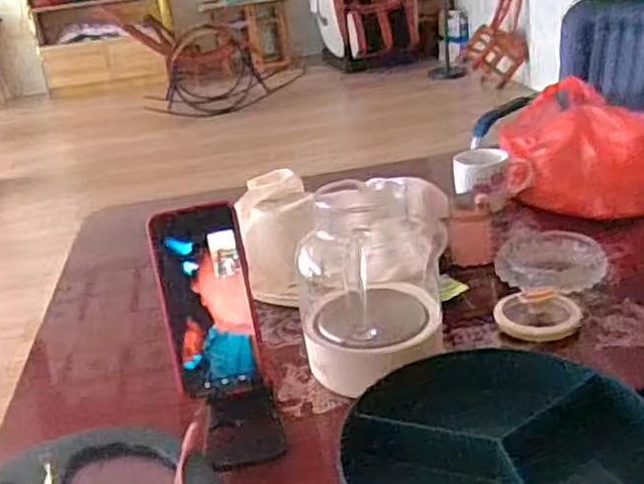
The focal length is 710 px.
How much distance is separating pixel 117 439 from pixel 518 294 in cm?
44.1

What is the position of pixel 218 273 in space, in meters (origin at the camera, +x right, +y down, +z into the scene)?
(-0.090, 0.027, 0.612)

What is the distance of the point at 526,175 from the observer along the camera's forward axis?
106.5 cm

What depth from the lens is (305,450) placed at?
2.105ft

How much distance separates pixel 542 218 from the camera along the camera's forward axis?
1048 mm

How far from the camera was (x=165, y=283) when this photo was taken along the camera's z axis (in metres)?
0.604

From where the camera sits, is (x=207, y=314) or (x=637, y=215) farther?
(x=637, y=215)

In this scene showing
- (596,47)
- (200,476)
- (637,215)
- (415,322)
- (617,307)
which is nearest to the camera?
(200,476)

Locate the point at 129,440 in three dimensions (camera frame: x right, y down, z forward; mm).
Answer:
(-175, 180, 644)

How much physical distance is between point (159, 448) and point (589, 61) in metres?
1.753

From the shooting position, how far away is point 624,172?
969mm

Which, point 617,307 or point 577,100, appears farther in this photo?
point 577,100

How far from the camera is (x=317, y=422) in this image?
0.666 meters

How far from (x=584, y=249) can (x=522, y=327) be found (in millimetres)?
177

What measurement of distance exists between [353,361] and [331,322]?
56 millimetres

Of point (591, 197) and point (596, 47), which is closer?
point (591, 197)

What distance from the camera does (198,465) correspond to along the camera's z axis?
0.599 meters

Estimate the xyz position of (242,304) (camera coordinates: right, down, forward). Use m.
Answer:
(-0.068, 0.054, 0.613)

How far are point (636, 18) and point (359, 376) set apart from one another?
62.58 inches

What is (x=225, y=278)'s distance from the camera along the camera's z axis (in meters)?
0.612

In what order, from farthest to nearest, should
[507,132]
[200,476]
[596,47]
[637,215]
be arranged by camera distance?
[596,47], [507,132], [637,215], [200,476]

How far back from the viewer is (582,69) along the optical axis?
2001mm

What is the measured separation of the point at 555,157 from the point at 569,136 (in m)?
0.036
